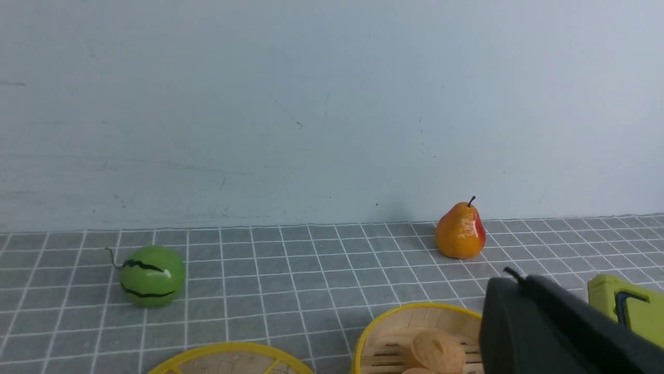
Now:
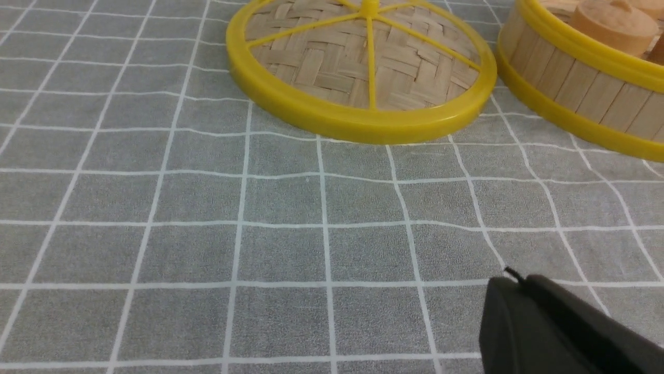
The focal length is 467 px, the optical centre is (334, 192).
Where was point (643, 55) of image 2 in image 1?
out of view
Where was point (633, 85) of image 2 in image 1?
out of view
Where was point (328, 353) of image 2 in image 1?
out of view
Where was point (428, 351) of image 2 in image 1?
out of view
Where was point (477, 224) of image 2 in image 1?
out of view
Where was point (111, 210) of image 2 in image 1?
out of view
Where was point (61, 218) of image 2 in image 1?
out of view
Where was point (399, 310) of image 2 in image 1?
out of view
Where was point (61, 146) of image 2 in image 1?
out of view
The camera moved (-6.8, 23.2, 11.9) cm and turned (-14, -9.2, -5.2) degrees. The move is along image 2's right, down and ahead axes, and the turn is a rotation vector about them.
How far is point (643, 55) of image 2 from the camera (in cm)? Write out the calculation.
Same point in image 1: out of view, so can't triangulate
Estimated depth: about 35.8 cm
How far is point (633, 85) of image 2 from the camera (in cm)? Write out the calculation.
Same point in image 1: out of view, so can't triangulate
Estimated depth: about 31.8 cm
